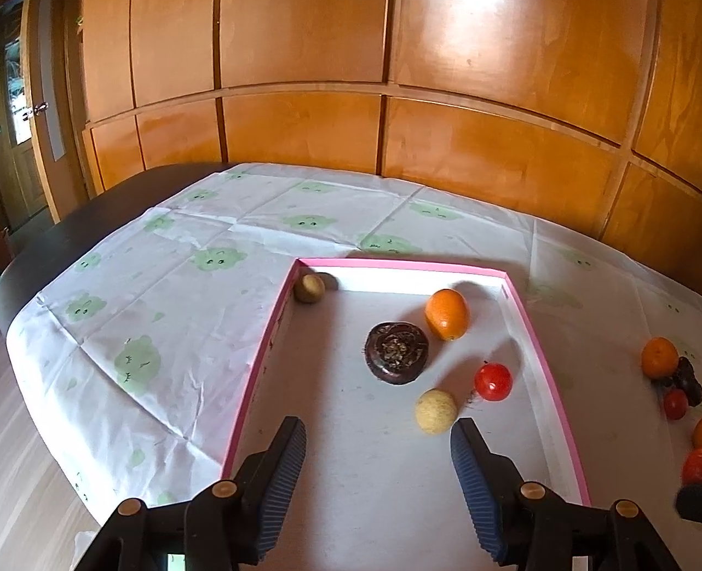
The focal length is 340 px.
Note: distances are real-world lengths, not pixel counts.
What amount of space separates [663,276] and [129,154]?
4.441 feet

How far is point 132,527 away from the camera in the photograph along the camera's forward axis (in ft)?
0.168

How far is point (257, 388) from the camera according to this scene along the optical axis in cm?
19.0

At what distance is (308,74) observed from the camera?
516mm

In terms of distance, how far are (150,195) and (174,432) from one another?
53.2 centimetres

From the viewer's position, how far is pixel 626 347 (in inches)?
9.69

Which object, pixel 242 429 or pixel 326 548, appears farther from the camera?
pixel 242 429

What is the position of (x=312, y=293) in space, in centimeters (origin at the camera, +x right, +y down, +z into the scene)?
(-3.1, 0.7, 27.2)

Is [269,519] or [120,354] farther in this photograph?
[120,354]

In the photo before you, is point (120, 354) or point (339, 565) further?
point (120, 354)

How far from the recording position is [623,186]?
1.225 feet

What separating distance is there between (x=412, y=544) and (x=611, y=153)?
0.542 meters

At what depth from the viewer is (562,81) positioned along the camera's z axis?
346 millimetres

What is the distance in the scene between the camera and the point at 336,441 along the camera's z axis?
7.11 inches

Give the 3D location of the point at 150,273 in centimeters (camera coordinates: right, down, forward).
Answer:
(-22.8, -2.2, 33.6)

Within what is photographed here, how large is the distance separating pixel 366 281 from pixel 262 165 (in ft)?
1.446

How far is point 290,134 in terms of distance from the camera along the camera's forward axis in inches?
23.73
